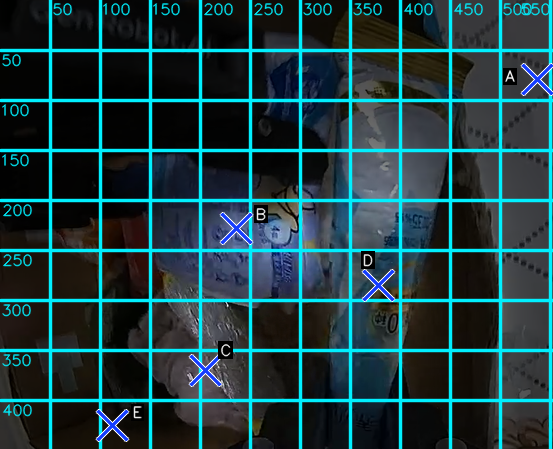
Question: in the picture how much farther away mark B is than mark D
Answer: 3.6 cm.

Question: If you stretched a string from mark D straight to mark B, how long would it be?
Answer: 4.9 cm.

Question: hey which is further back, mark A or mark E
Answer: Mark E.

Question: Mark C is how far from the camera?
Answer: 23.8 cm.

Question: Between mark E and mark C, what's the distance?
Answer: 12.4 cm.

